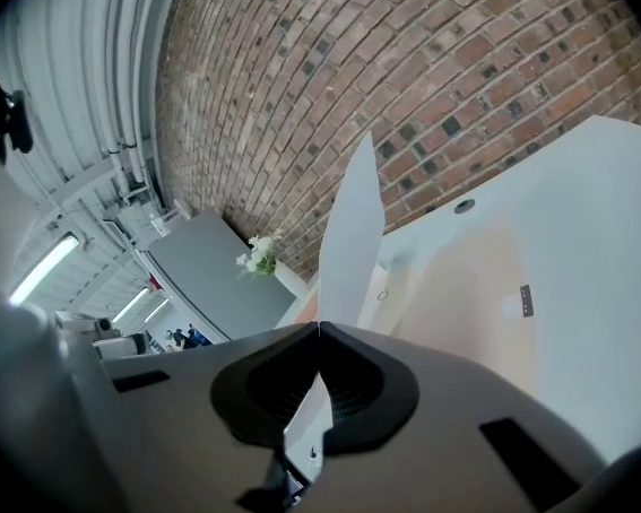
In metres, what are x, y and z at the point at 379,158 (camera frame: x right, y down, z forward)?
(0.177, -0.291, 0.451)

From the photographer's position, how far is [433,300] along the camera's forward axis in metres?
0.251

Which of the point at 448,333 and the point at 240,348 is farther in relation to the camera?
the point at 448,333

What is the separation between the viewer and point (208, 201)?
3.788 ft

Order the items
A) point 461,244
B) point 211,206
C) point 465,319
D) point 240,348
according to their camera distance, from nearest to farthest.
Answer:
point 240,348 → point 465,319 → point 461,244 → point 211,206

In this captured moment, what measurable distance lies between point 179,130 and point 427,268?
153.6 cm

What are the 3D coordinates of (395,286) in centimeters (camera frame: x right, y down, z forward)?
(16.3, 6.8, 35.9)

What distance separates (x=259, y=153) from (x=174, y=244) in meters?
0.715

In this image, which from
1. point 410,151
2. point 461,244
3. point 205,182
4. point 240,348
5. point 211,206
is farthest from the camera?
point 211,206

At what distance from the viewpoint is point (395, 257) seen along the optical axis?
1.475ft

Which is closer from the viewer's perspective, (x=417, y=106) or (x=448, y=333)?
(x=448, y=333)

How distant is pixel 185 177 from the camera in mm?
1118

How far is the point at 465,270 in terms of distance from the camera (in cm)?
23.5

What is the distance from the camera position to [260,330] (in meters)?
0.966

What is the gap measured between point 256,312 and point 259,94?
1087mm

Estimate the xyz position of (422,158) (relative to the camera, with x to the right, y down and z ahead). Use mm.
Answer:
(285, -268, 391)

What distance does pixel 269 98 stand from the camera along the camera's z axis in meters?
0.456

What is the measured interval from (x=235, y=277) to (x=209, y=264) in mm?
171

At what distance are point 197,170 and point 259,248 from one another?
0.907 m

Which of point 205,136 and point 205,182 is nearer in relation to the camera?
point 205,136

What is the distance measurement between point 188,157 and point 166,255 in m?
0.716

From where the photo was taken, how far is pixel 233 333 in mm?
873

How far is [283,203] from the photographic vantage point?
0.776 metres
